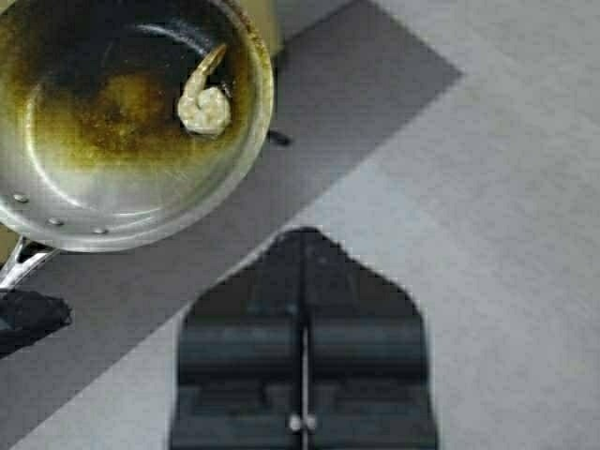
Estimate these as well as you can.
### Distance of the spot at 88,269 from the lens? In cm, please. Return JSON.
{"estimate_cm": 113.0}

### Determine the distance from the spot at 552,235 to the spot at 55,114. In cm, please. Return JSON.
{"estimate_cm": 96.8}

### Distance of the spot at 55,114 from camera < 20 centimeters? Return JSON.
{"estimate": false}

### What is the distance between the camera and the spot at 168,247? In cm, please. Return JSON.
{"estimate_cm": 113.0}

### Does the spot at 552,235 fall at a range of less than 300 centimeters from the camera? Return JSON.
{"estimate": true}

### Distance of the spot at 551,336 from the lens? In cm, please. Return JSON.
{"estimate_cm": 101.9}

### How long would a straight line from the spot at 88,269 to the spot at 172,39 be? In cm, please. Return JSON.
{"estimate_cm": 82.7}

